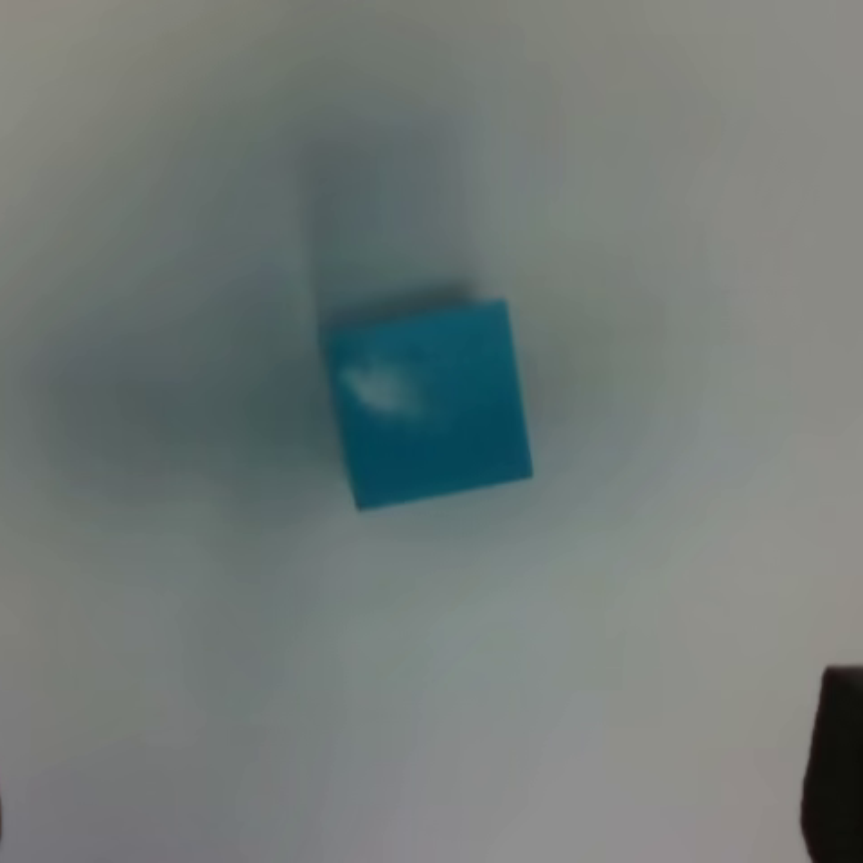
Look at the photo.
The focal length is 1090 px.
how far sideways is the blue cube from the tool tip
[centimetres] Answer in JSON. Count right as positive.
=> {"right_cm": 0.7}
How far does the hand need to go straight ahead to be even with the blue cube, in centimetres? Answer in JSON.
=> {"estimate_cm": 12.0}
